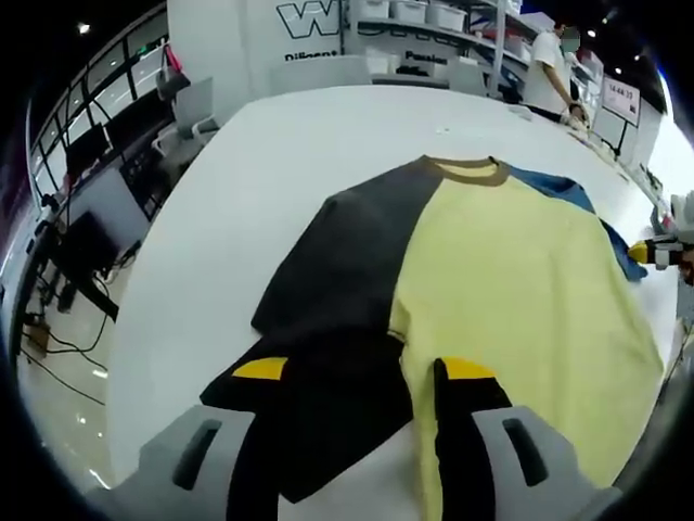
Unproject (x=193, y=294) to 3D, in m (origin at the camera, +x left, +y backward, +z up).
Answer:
(0.130, -0.155, -0.028)

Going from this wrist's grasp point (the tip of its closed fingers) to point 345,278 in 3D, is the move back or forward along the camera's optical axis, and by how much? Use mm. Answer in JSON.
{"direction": "forward", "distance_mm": 22}

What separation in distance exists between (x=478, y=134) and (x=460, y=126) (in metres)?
0.044

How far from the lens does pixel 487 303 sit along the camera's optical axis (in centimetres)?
13.6

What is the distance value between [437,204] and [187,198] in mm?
313

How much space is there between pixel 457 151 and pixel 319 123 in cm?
25.8

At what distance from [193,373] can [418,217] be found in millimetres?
214

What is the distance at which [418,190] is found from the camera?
0.215 metres

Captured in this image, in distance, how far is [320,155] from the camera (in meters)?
0.283

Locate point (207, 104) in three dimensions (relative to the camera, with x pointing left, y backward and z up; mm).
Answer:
(1109, -1200, 1194)

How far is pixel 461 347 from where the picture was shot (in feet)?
0.390

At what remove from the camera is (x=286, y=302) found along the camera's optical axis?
138mm

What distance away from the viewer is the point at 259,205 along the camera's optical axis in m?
0.220

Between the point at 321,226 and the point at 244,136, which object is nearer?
the point at 321,226

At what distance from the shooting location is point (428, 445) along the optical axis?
0.278ft

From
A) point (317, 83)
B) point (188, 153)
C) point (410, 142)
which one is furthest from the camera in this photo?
point (188, 153)

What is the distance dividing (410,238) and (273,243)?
0.365ft

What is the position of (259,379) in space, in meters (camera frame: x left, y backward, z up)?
(0.039, -0.082, -0.050)

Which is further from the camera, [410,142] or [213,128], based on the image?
[213,128]

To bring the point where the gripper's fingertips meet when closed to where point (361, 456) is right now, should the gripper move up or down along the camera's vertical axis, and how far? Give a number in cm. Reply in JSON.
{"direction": "down", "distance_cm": 5.1}

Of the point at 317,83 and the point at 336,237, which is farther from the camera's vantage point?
the point at 317,83

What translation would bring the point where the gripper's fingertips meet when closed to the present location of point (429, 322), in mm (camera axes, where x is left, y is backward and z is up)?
(-49, -5, 13)

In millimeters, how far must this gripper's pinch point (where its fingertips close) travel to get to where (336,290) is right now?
37

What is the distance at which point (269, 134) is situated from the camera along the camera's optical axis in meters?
0.367

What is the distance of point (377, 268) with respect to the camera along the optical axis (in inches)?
5.99

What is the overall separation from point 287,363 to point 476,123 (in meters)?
0.590

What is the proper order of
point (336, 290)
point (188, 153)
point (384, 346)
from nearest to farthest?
point (384, 346) < point (336, 290) < point (188, 153)
